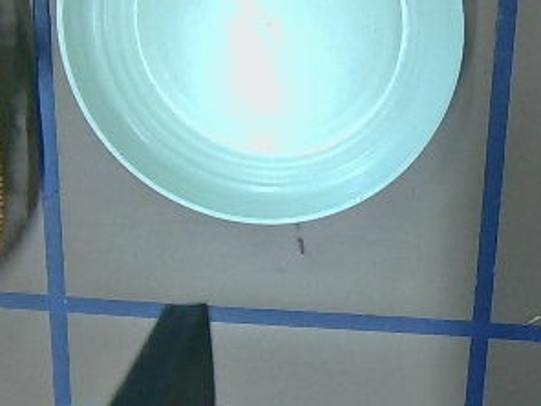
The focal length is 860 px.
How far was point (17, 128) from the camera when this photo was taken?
481 millimetres

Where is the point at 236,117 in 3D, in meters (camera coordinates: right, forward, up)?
(-0.017, 0.448, 0.044)

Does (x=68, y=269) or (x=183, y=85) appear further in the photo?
(x=68, y=269)

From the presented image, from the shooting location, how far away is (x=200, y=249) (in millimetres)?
488

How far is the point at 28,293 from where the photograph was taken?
0.516 meters

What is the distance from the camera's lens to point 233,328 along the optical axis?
1.647 ft

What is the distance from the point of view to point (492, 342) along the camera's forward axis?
47.8cm

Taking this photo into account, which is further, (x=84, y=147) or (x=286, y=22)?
(x=84, y=147)

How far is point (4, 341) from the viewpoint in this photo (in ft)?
1.740

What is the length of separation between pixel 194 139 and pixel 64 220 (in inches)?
3.68

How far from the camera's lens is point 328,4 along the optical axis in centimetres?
42.0

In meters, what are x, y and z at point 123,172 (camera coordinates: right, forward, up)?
(-0.078, 0.479, 0.017)

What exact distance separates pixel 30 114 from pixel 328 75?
16.2cm

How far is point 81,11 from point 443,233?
0.713 ft

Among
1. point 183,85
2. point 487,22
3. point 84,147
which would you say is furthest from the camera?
point 84,147

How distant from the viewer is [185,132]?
45.3 cm

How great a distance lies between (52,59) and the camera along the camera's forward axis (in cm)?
46.3

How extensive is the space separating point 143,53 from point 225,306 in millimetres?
149

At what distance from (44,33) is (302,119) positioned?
141mm

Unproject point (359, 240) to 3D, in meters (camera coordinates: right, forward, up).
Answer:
(0.048, 0.469, -0.020)

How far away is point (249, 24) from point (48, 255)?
177 mm

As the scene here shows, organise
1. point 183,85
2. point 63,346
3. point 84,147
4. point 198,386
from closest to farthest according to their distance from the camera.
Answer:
point 198,386 → point 183,85 → point 84,147 → point 63,346

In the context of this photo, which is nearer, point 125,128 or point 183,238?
point 125,128
